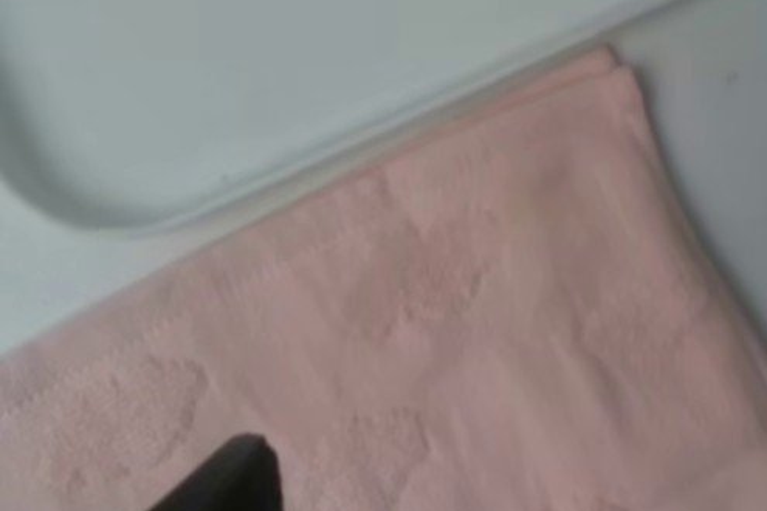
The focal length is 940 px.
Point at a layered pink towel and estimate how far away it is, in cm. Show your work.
Location: (518, 403)
Endpoints: (61, 329), (747, 329)
Span in the image = 747 − 61 = 686 px
Actual span ≈ 18.6 cm
Depth = focal length × actual span ÷ span in the image = 940 × 18.6 ÷ 686 = 25.5 cm
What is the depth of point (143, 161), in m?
0.250
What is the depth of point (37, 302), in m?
0.244
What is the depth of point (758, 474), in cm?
26.8
